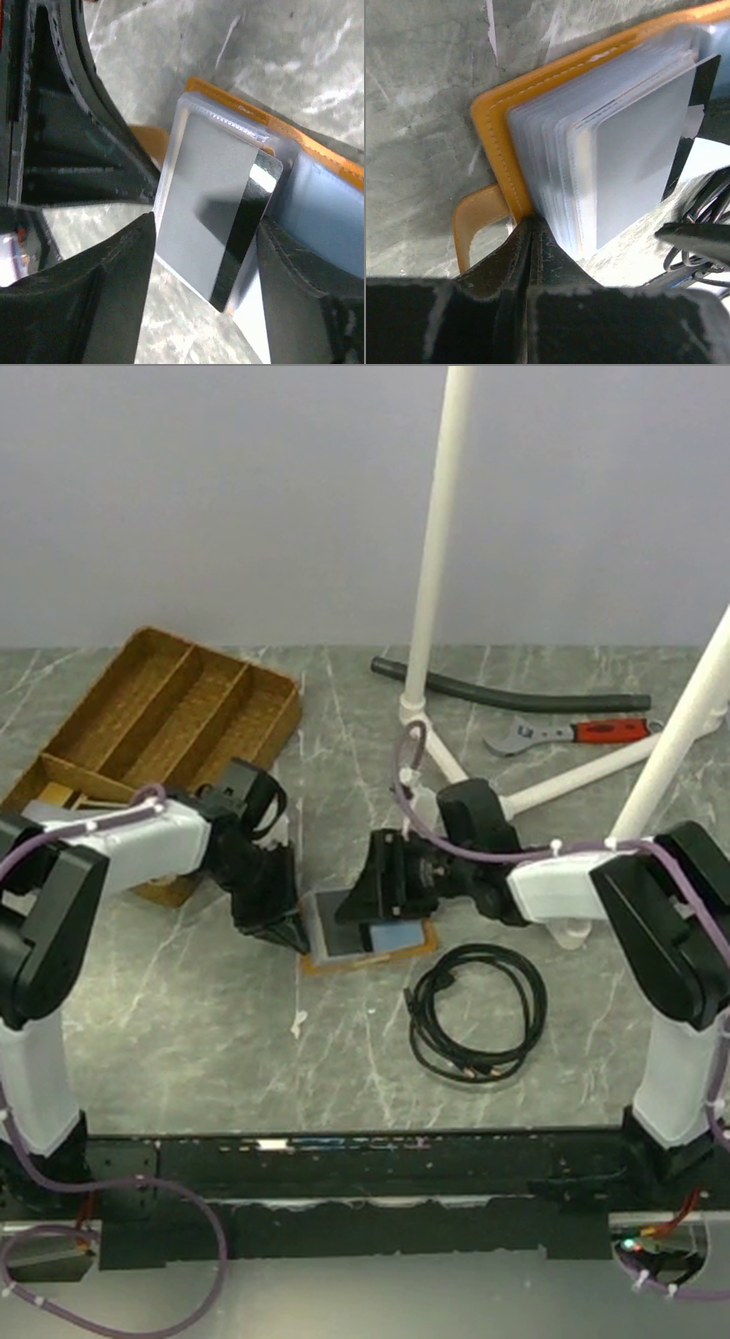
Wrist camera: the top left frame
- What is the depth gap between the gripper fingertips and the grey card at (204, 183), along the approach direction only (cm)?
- 2 centimeters
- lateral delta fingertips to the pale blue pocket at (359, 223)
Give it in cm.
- 6 centimeters to the right
